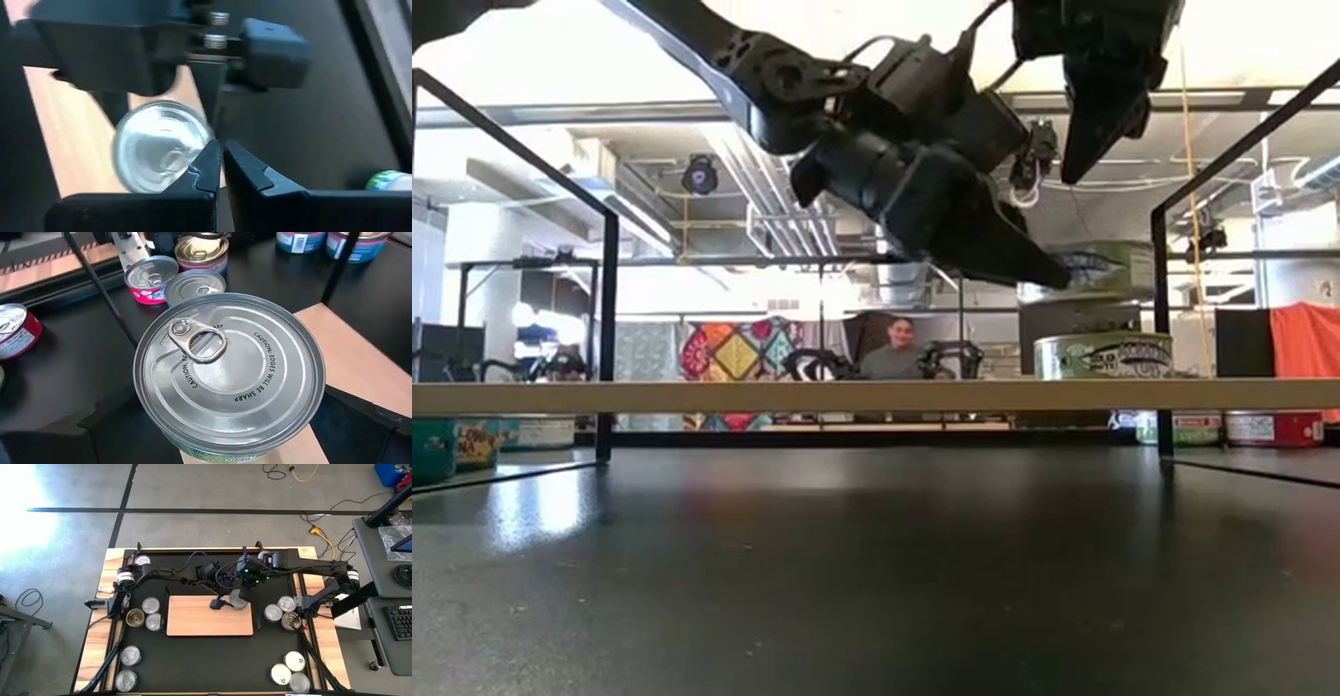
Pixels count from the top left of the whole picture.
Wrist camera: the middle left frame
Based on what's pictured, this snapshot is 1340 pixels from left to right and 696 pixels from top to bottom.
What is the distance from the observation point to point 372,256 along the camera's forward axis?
326mm

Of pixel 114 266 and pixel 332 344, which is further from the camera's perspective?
pixel 114 266

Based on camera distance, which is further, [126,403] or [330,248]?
[330,248]

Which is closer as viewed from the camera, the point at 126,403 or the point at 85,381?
the point at 126,403

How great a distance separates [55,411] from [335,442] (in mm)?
274

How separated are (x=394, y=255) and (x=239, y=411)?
1.399ft

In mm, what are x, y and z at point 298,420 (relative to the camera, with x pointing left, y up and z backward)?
(-34, -27, -79)

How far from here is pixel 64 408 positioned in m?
0.237

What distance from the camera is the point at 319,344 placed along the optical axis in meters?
0.199

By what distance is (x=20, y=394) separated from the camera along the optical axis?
254 mm

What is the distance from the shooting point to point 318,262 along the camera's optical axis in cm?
34.5

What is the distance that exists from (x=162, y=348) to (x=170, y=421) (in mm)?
33

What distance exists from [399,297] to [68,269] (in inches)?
21.76

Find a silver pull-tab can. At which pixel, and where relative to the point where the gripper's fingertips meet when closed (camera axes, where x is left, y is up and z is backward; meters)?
[229,374], offset (0.001, 0.009, 0.021)

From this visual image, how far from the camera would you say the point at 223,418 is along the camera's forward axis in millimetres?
80

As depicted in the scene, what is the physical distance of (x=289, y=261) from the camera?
354 mm

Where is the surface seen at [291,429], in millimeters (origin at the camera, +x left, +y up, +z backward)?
(-31, -30, -77)

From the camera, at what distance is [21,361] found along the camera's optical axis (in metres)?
0.285
